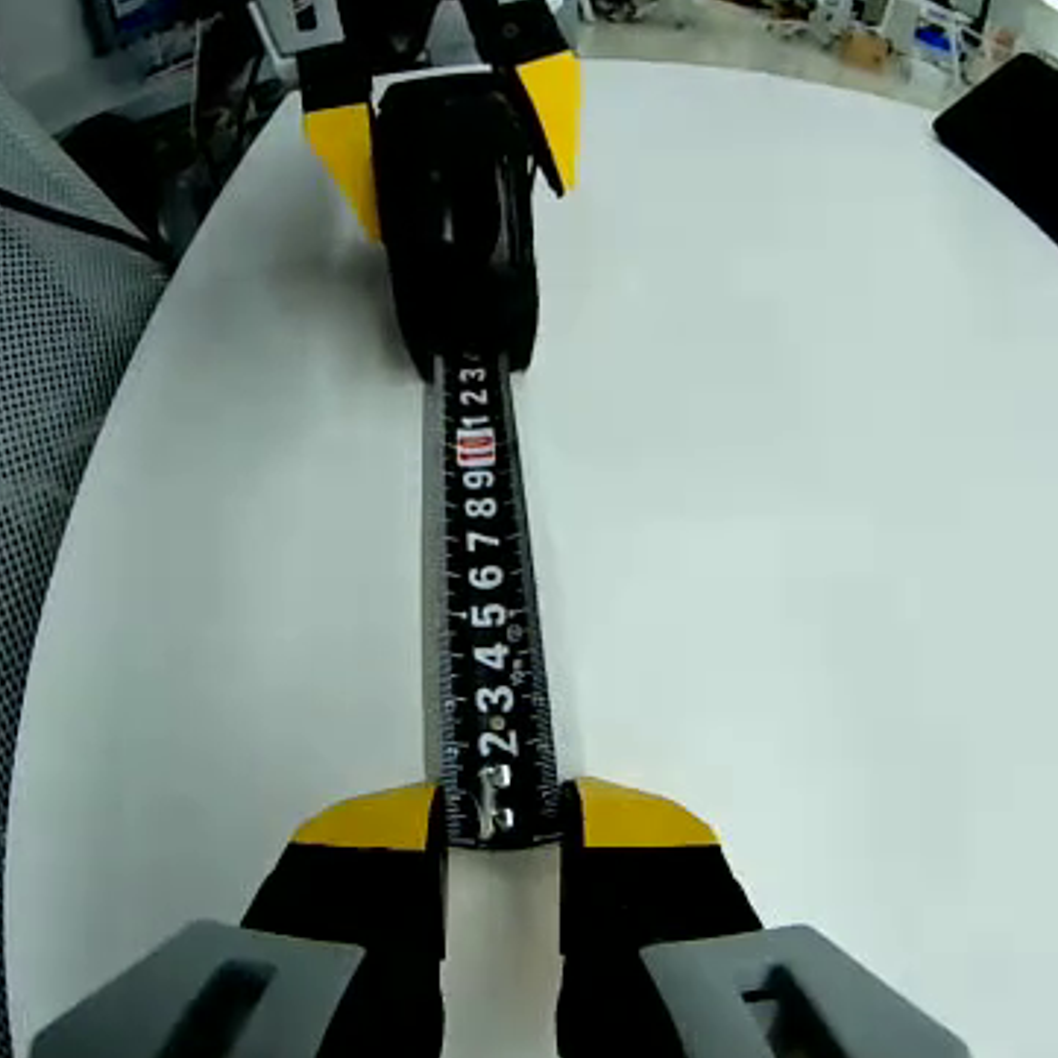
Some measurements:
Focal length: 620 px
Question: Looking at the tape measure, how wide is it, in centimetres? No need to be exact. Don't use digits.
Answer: two centimetres

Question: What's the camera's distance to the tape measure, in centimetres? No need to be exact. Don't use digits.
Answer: eleven centimetres

